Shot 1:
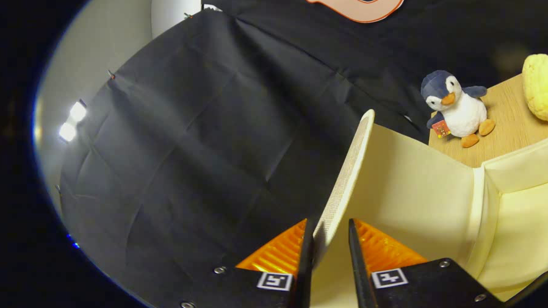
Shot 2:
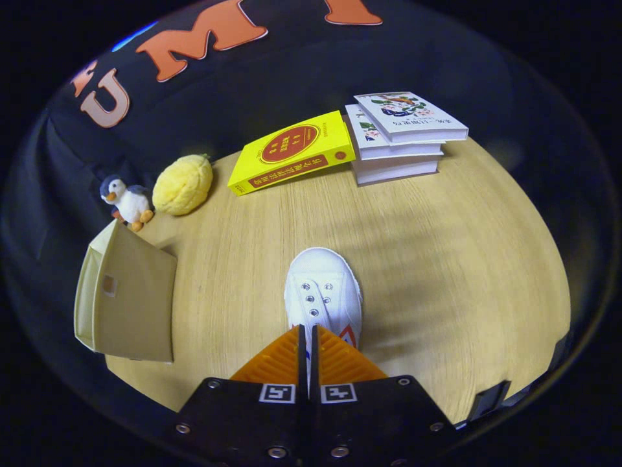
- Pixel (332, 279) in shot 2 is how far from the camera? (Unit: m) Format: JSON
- {"answer_m": 0.228}
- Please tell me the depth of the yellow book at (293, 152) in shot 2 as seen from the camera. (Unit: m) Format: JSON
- {"answer_m": 0.377}
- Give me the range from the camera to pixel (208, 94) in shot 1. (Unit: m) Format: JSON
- {"answer_m": 0.770}
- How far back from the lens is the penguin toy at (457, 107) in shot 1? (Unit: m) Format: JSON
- {"answer_m": 0.292}
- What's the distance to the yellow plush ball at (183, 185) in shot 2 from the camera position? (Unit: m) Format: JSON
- {"answer_m": 0.404}
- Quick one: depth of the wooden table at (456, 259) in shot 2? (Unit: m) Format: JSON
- {"answer_m": 0.231}
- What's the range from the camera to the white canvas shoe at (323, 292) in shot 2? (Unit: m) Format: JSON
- {"answer_m": 0.217}
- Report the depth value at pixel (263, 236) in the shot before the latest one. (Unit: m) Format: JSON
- {"answer_m": 0.673}
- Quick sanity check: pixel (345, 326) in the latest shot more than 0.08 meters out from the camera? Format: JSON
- {"answer": true}
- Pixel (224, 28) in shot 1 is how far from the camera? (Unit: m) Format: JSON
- {"answer_m": 0.820}
